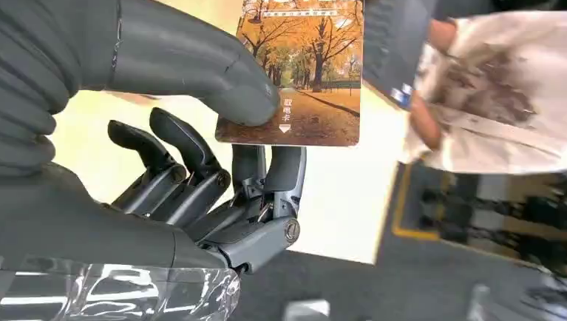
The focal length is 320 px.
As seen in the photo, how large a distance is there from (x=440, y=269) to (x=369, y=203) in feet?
7.710

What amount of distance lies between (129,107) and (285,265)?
1.323 meters

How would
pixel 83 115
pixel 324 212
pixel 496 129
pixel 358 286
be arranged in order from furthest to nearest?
pixel 358 286, pixel 496 129, pixel 324 212, pixel 83 115

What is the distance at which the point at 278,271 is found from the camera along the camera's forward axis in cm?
148.2

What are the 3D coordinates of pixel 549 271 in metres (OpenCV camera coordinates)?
(1.295, 0.539, 1.588)

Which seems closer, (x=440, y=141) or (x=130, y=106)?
(x=130, y=106)

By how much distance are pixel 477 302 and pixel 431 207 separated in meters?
1.260

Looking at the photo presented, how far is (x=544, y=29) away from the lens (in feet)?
2.570

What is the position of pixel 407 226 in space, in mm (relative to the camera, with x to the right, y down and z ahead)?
(835, 447, 2178)

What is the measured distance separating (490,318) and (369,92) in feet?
10.692

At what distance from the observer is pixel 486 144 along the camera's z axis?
32.83 inches

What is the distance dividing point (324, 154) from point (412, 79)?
244 millimetres

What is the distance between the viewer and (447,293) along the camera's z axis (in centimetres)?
257.5

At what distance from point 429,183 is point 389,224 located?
1.722 feet

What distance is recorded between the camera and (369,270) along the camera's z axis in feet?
6.367

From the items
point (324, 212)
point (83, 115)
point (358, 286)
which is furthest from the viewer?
point (358, 286)

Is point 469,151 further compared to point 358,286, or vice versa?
point 358,286

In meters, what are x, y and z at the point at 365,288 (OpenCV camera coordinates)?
(0.491, 0.767, 1.927)

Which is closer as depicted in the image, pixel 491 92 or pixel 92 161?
pixel 92 161

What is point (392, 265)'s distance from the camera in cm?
208.7

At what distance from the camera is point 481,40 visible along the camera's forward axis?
889mm

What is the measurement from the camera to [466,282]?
278.0 centimetres

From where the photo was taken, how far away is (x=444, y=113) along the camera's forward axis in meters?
0.905
